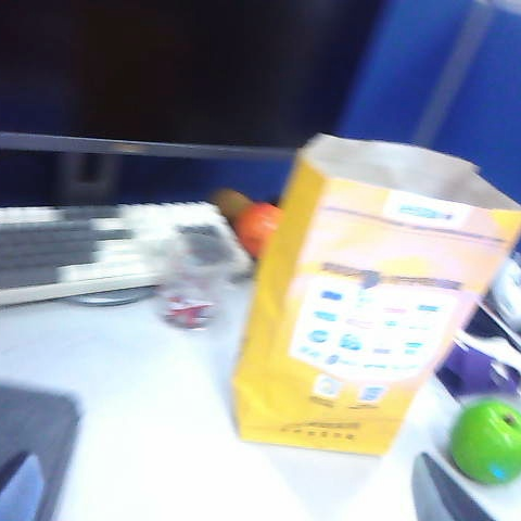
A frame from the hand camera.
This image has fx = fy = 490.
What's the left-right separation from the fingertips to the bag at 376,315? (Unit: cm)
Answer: Close to 8.7 centimeters to the right.
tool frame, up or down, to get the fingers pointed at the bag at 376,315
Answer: It's down in the gripper's frame.
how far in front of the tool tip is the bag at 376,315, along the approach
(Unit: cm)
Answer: That'd be 24.6 centimeters.
